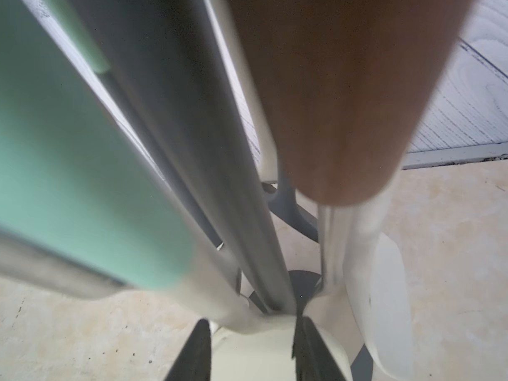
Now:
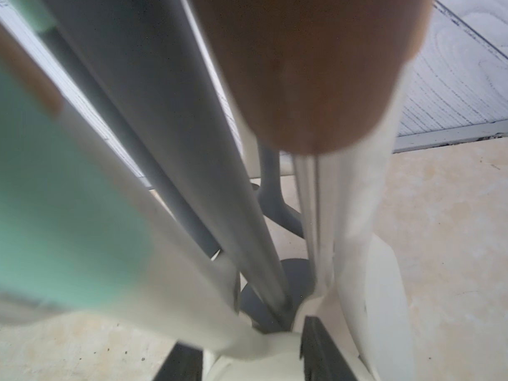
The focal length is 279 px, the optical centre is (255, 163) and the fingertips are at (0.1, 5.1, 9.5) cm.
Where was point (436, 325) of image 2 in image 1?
[437, 342]
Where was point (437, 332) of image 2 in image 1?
[438, 349]
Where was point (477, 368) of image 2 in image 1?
out of view
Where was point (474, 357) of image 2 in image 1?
[474, 376]
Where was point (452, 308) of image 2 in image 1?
[454, 327]
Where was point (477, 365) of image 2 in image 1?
out of view
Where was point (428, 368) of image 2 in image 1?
out of view
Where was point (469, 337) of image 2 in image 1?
[470, 356]
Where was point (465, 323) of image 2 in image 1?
[465, 342]
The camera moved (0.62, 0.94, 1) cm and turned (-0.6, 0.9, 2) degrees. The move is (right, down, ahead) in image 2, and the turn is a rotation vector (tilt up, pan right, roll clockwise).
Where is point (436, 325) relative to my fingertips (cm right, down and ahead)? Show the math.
Match in image 1: (437, 342)
Lens distortion: small
Corrected for the turn = (437, 342) rotated by (0.6, -0.9, -2) degrees = (436, 330)
Disparity in y = 330 - 325 = 5 px, too small to triangulate
Depth by eye: about 25.8 cm
Right of the camera: about 16.8 cm
Down from the camera: about 13.9 cm
Offset = (right, down, depth) - fingertips = (16.8, 13.9, 25.8) - (0.1, 5.1, 9.5) = (16.7, 8.8, 16.3) cm
Would the fingertips close on that exact spot? no
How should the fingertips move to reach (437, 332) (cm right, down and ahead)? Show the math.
Match in image 1: (438, 349)
Lens distortion: small
Corrected for the turn = (438, 349) rotated by (0.6, -0.9, -2) degrees = (437, 337)
Disparity in y = 337 - 332 = 5 px, too small to triangulate
Depth by eye: about 25.5 cm
Right of the camera: about 16.7 cm
Down from the camera: about 14.3 cm
Offset = (right, down, depth) - fingertips = (16.7, 14.3, 25.5) - (0.1, 5.1, 9.5) = (16.6, 9.2, 16.0) cm
Would the fingertips close on that exact spot? no
